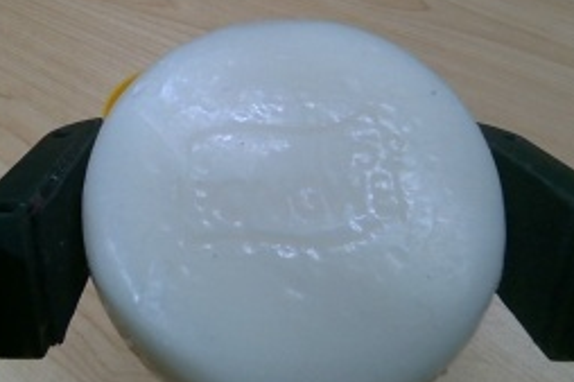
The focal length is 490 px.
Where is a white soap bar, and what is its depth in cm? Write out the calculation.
Pixel: (294, 206)
Edge pixels: (84, 212), (500, 212)
Size in the image = 500 − 84 = 416 px
True size ≈ 6.2 cm
Depth = focal length × true size ÷ size in the image = 490 × 6.2 ÷ 416 = 7.3 cm
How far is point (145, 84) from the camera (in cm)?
8.1
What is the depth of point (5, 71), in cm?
26.5
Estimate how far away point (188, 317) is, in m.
0.065
